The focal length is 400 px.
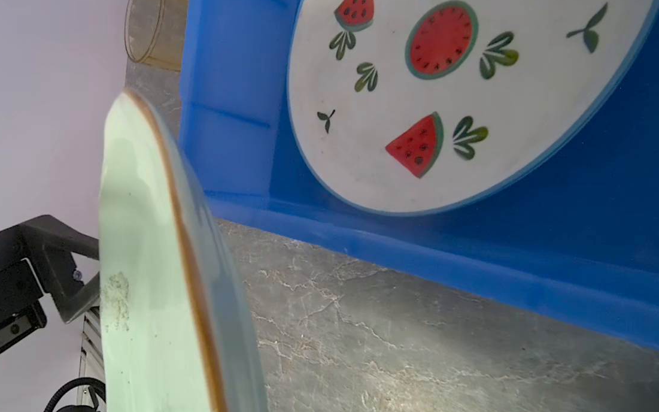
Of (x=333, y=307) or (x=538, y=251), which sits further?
(x=333, y=307)

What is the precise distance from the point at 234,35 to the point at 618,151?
255 millimetres

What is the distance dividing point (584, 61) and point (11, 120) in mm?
689

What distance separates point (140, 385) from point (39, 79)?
62.3 cm

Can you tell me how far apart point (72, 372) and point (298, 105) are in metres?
0.690

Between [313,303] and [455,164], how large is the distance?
15.9cm

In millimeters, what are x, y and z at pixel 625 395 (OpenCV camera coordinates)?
(137, 86, 216)

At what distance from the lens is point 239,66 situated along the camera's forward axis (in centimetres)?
33.3

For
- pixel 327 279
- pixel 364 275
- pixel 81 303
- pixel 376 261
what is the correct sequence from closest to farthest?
pixel 376 261, pixel 81 303, pixel 364 275, pixel 327 279

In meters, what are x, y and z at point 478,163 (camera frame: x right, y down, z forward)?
(0.073, -0.019, 0.229)

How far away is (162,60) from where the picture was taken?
15.22 inches

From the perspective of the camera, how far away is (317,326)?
1.091ft

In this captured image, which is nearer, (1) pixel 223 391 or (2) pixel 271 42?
(1) pixel 223 391

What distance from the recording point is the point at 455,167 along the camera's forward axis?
237 mm

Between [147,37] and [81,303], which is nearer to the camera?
[81,303]

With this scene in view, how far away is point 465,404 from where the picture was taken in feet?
0.845

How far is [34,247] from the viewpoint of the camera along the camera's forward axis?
8.61 inches

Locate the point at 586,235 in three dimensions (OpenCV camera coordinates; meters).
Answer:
(0.121, 0.015, 0.226)

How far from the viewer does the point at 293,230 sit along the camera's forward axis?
0.220m

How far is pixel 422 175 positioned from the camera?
0.248m

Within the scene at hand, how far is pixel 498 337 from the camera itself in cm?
25.1

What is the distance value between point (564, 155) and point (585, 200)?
0.076 ft

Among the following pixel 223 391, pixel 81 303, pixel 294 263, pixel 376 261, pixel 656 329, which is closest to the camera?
pixel 223 391
